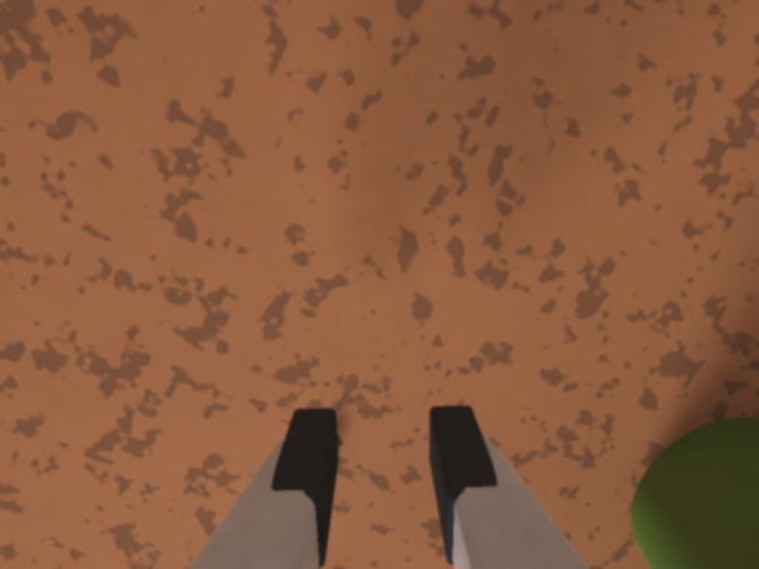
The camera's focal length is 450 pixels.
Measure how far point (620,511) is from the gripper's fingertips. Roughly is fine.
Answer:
9 cm
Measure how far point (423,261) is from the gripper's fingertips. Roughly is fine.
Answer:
4 cm
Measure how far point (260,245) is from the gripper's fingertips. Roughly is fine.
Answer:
5 cm
